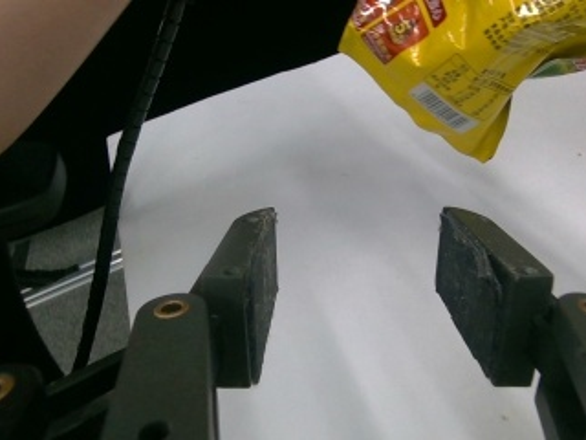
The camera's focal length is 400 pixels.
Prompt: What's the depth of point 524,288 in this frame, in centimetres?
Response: Its depth is about 6.7 cm.

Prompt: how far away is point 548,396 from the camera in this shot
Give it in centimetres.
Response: 6.3 cm from the camera.

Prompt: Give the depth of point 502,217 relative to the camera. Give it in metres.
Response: Roughly 0.223 m.

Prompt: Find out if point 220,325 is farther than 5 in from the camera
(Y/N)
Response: N

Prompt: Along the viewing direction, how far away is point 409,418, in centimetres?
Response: About 16.3 cm.

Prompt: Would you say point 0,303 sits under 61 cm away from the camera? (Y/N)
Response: Y

